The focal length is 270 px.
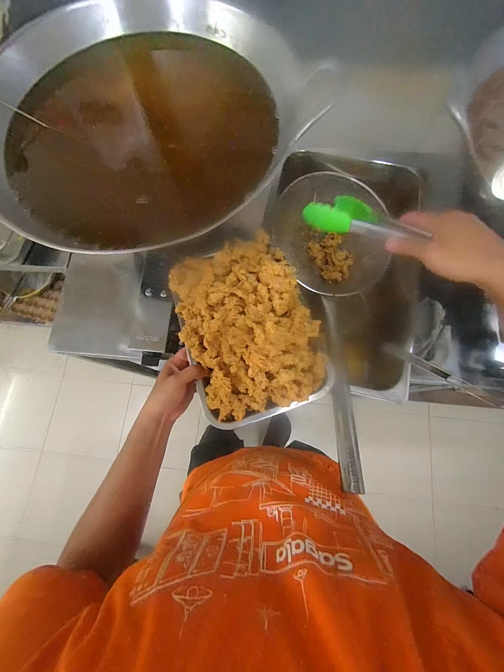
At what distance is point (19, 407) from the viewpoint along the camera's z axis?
172.1 cm

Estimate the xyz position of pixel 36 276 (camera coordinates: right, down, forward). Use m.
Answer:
(-1.083, -0.300, 1.336)

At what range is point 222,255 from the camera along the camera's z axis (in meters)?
0.419

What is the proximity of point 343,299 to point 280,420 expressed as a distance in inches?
39.33

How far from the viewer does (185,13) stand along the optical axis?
466 millimetres

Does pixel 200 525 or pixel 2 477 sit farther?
pixel 2 477

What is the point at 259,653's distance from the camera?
179 mm

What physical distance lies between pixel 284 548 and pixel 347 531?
0.235 ft

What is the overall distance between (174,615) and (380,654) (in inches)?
5.64

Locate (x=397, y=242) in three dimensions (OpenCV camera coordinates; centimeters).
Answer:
(18.7, -11.9, 34.1)

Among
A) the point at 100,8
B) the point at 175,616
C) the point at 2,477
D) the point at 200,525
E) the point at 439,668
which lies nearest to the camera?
the point at 439,668

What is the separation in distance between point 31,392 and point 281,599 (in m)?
2.128

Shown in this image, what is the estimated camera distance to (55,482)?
1529mm

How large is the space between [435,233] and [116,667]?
0.475m

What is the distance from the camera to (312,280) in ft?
2.176

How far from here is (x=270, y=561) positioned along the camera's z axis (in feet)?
0.817

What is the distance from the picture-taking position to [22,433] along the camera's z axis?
1.777 metres

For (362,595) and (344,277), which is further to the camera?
(344,277)

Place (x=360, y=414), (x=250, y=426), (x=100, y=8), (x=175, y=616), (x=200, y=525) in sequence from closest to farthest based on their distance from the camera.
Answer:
(x=175, y=616) < (x=200, y=525) < (x=100, y=8) < (x=360, y=414) < (x=250, y=426)

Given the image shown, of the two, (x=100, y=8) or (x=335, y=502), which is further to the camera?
(x=100, y=8)

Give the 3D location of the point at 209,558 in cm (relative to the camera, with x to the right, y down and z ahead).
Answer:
(-4.0, 20.9, 25.0)

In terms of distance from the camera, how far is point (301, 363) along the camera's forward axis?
400mm

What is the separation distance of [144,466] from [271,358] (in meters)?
0.246
